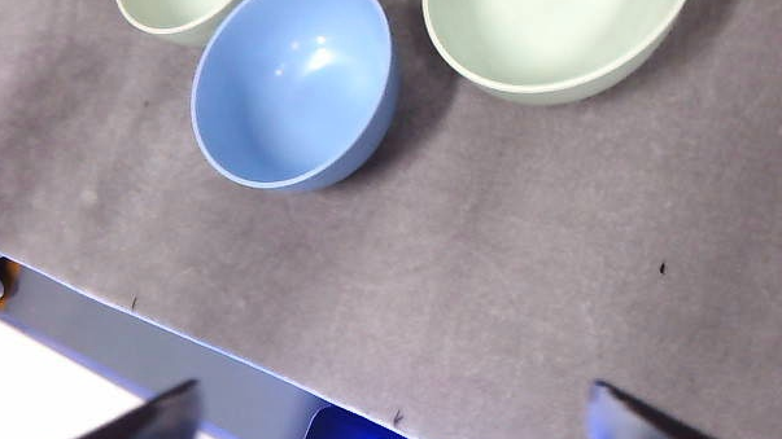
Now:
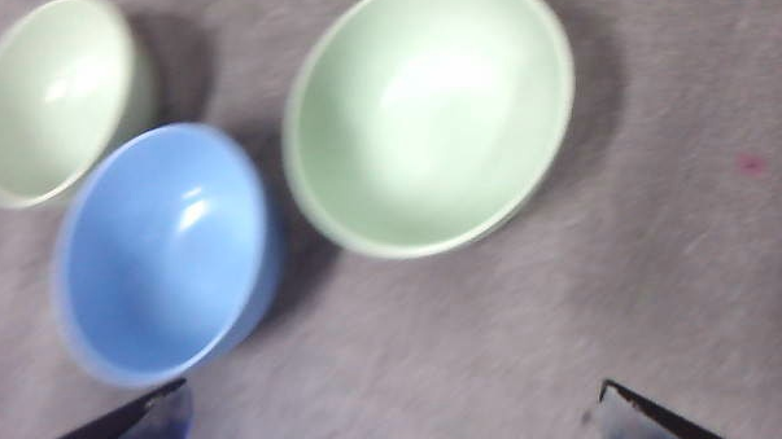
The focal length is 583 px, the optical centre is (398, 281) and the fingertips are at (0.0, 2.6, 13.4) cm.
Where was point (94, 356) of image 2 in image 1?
[219, 167]
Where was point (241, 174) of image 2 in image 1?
[373, 18]
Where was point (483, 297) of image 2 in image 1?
[578, 159]
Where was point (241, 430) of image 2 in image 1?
[334, 259]
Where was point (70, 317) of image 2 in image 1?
[200, 133]
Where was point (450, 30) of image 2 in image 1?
out of view
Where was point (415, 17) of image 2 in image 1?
out of view
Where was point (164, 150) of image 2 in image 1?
out of view
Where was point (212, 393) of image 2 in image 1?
[306, 226]
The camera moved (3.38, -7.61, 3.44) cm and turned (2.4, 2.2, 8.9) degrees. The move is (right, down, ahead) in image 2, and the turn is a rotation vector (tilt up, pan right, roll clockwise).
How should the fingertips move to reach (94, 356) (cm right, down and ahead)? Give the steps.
Match in image 1: (219, 167)
Lens distortion: small
With the camera's turn undone = (219, 167) rotated by (-2.4, -2.2, -8.9) degrees = (182, 222)
Parallax in y = 222 - 356 = -134 px
Pixels from centre = 222 - 281 = -59 px
Depth = (focal length · move down - pixels from centre · move ahead) / parallax = (583 · (-7.61) - (-59) · 3.44) / (-134) = (-4436.63 - (-202.96)) / (-134) = -4233.67 / (-134) = 31.6 cm
Right of the camera ≈ -16.3 cm
Down from the camera ≈ 4.0 cm
From the fingertips = (right, down, depth) - fingertips = (-16.3, 4.0, 31.6) - (0.0, 2.6, 13.4) = (-16.3, 1.4, 18.2) cm
Between the fingers? no
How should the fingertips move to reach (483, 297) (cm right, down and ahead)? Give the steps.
Match in image 1: (578, 159)
Lens distortion: small
With the camera's turn undone = (578, 159) rotated by (-2.4, -2.2, -8.9) degrees = (534, 161)
Parallax in y = 161 - 297 = -136 px
Pixels from centre = 161 - 281 = -120 px
Depth = (focal length · move down - pixels from centre · move ahead) / parallax = (583 · (-7.61) - (-120) · 3.44) / (-136) = (-4436.63 - (-412.8)) / (-136) = -4023.83 / (-136) = 29.6 cm
Right of the camera = (x - centre x) · depth / focal length = (483 - 398) · 29.6 / 583 = 4.3 cm
Down from the camera = (y - centre y) · depth / focal length = (297 - 281) · 29.6 / 583 = 0.8 cm
From the fingertips = (right, down, depth) - fingertips = (4.3, 0.8, 29.6) - (0.0, 2.6, 13.4) = (4.3, -1.8, 16.2) cm
Between the fingers? no
